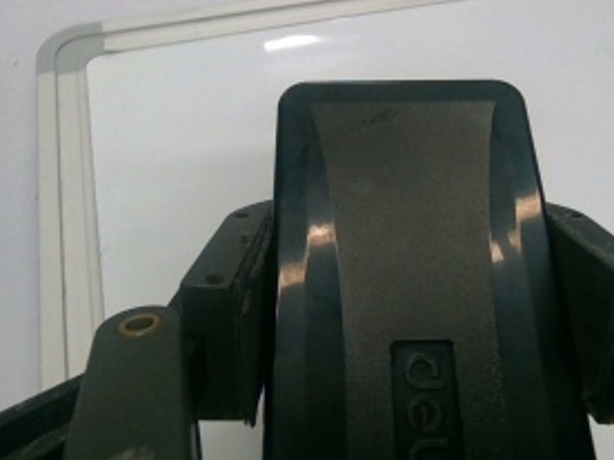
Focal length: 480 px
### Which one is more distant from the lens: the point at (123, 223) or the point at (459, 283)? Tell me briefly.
Looks like the point at (123, 223).

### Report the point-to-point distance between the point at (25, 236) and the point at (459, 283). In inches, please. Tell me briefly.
Approximately 6.1 in.

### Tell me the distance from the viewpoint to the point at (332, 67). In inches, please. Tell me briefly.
About 7.8 in.

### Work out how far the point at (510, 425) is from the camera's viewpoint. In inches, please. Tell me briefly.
Approximately 2.6 in.

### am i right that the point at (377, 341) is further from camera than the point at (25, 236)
no

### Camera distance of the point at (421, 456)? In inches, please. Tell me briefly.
Depth: 2.6 in.

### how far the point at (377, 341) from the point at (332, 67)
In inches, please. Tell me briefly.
I get 6.0 in.

